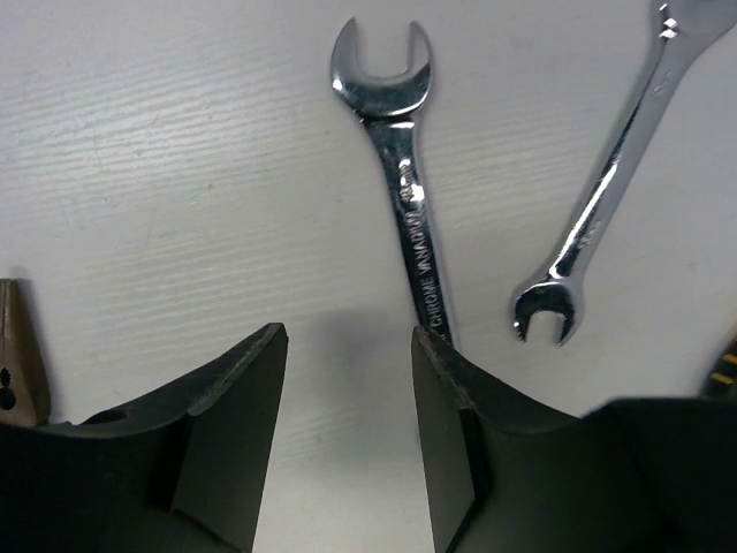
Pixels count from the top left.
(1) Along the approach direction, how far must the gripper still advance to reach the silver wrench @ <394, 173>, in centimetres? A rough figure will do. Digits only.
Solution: 6
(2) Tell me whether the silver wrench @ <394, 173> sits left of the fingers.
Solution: no
